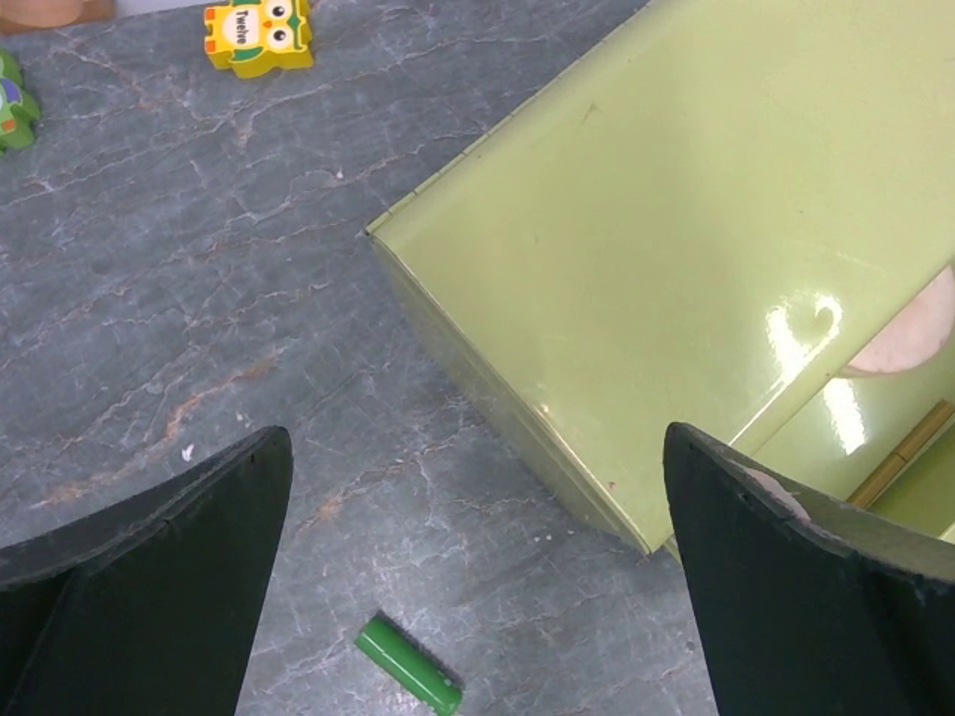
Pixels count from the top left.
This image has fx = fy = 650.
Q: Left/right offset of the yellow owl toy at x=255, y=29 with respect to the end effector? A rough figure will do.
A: Left: 15 centimetres
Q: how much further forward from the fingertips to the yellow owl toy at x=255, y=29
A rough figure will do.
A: 37 centimetres
